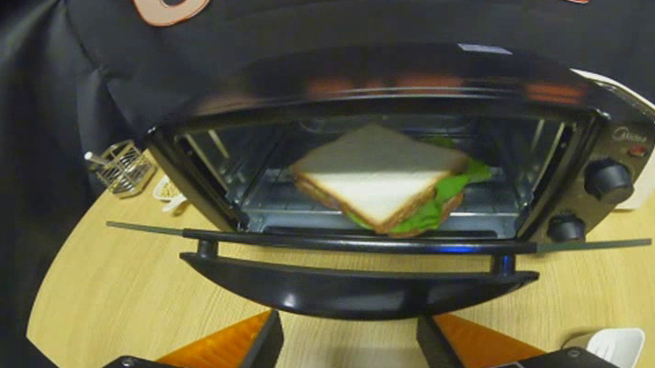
For this image, determine the depth of the point at (214, 317).
10.5 in
How much distance separates the camera from the wooden table at (118, 302)?
11.3 in
Out of the point at (143, 277) and the point at (127, 182), which is closer in?
the point at (143, 277)
Which is further off, the point at (108, 207) or the point at (150, 364)?
the point at (108, 207)
what depth is the point at (133, 281) at
12.3 in
So how far is the point at (143, 277) from the wooden table at (118, 302)?
2.7 in
distance camera the point at (156, 213)
16.8 in
